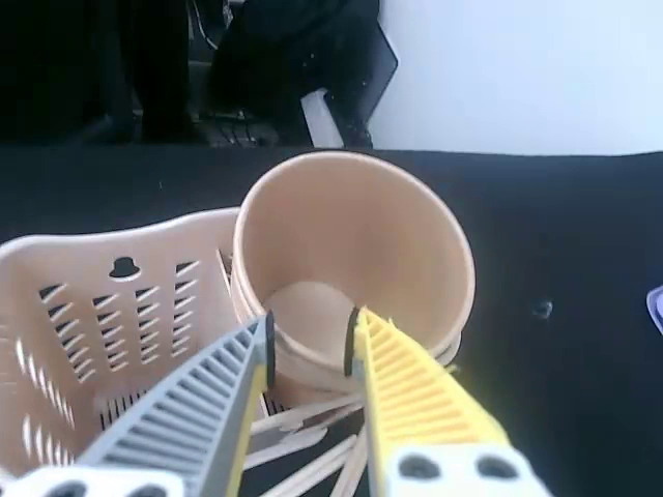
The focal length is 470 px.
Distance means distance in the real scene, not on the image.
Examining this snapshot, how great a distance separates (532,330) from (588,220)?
0.15 m

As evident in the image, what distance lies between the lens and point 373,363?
0.10m

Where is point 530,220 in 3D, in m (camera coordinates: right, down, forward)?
(0.195, -0.020, 0.437)

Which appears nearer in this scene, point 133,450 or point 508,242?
point 133,450

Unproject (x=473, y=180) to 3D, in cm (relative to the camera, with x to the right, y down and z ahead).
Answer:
(14.5, -5.8, 44.5)

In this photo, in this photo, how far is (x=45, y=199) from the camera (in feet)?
1.06

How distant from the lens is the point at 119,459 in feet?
0.25

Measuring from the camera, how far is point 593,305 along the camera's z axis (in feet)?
1.33

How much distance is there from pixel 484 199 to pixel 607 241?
0.13 metres

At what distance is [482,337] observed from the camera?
1.179ft

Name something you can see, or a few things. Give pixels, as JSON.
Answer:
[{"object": "top cup", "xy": [363, 238]}]

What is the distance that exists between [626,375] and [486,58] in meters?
0.57

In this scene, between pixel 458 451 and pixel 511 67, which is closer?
pixel 458 451

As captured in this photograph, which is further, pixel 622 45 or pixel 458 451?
pixel 622 45

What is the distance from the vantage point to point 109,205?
333 millimetres

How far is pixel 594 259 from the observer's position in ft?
1.42

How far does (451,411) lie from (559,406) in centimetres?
31.3

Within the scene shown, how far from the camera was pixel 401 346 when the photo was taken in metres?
0.11
